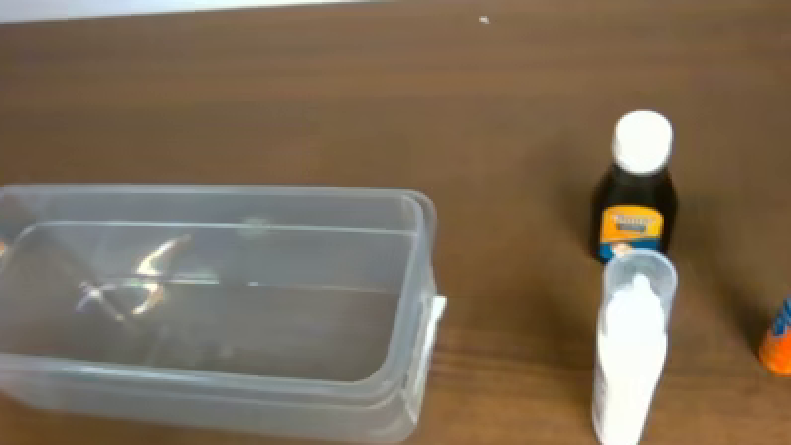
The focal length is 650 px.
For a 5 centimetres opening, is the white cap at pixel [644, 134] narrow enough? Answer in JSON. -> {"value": true}
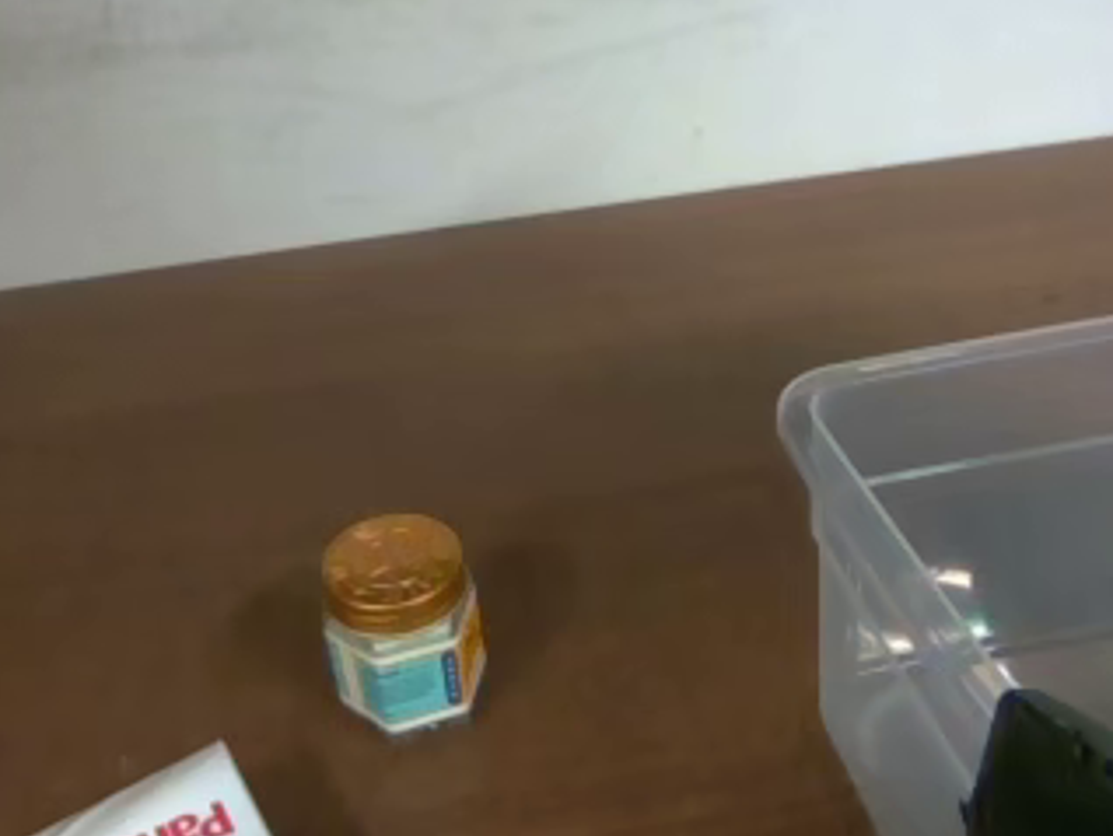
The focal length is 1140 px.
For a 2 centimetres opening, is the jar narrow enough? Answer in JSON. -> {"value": false}
